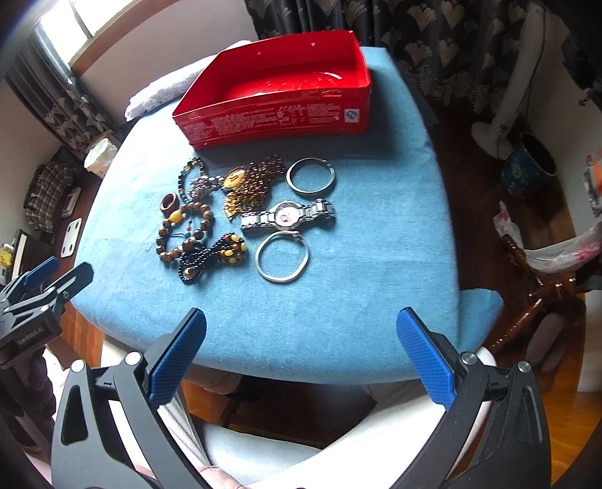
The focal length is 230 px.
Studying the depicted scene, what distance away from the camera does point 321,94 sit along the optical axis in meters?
0.200

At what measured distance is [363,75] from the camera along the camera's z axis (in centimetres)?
22.8

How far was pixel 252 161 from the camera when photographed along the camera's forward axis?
259mm

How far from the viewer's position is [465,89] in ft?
2.317

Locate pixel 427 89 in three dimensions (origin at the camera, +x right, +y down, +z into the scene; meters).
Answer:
(0.604, -0.761, 0.797)

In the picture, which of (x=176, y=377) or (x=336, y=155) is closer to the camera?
(x=176, y=377)

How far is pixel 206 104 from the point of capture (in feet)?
0.993

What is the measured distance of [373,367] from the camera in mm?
162

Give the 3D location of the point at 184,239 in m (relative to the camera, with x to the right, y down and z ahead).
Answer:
(-0.132, -0.009, 0.236)

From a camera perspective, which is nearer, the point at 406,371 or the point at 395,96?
the point at 406,371

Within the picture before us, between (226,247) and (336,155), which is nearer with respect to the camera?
(226,247)

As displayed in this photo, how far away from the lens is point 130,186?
0.298 meters

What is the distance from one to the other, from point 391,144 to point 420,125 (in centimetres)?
6.2

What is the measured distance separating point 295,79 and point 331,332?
382 millimetres

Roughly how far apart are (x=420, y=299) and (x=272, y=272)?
0.132 m

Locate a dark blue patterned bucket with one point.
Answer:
[529, 165]

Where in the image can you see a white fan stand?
(500, 124)

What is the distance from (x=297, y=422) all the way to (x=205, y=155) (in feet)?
2.346

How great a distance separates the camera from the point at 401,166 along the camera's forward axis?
0.732 ft
